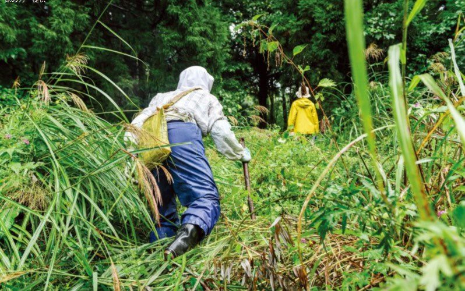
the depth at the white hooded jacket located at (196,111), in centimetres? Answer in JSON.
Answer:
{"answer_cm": 251.3}
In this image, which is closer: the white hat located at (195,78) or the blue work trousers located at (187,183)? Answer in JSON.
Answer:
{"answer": "blue work trousers"}
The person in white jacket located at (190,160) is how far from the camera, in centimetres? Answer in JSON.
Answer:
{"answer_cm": 229.3}
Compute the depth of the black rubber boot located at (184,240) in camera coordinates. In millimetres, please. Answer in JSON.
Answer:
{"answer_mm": 1997}
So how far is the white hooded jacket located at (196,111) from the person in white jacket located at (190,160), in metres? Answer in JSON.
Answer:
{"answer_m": 0.420}
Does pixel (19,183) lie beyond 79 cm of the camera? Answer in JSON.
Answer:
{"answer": true}
